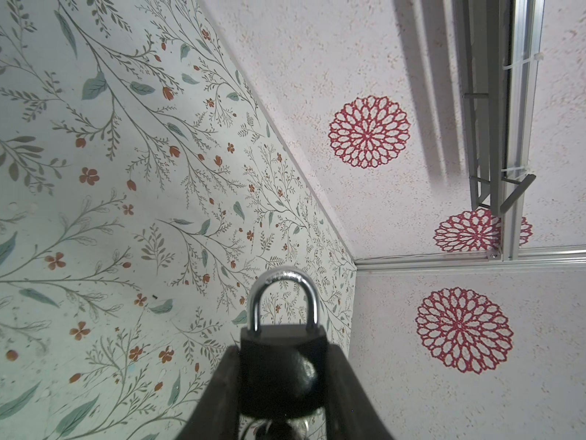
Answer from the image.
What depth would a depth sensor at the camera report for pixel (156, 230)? 28.8 cm
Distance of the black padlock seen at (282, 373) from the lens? 8.4 cm
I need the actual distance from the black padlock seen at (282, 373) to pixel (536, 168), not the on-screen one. 66.3 cm
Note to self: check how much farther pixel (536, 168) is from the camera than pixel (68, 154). 28.0 cm
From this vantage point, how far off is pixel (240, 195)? 41.7 cm
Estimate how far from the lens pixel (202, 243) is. 34.1 cm
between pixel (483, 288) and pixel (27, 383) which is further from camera pixel (483, 288)
